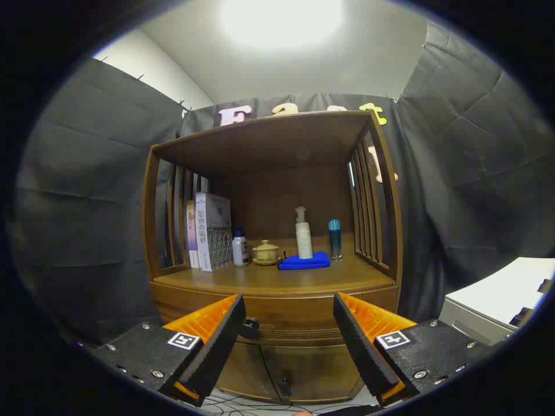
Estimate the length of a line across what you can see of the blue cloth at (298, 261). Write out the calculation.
Physical size ~ 13.0 cm
Edge pixels: (280, 263), (328, 258)
Apparent size = sqrt((328 - 280)**2 + (263 - 258)**2) = 48 px
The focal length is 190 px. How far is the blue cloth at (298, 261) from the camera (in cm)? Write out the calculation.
Depth = focal length * physical size / apparent size = 190 * 13.0 / 48 = 51.5 cm
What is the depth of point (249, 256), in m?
0.66
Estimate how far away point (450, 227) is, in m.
0.74
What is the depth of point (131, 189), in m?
0.77
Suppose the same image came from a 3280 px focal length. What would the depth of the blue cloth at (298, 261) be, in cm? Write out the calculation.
Depth = focal length * physical size / apparent size = 3280 * 13.0 / 48 = 888.3 cm
